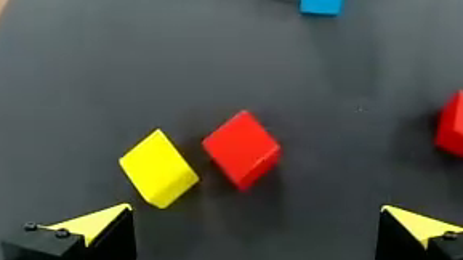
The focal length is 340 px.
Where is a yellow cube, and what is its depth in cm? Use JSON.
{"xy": [154, 167], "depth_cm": 17.6}
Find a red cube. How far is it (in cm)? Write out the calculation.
Pixel: (241, 145)
Opposite edges: (221, 167), (264, 131)
Span in pixels = sqrt((264 - 221)**2 + (167 - 131)**2) = 56 px
Actual span ~ 3.0 cm
Depth = focal length * actual span / span in pixels = 340 * 3.0 / 56 = 18.2 cm
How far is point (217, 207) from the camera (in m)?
0.192
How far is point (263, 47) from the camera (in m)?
0.245
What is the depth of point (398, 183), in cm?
19.1
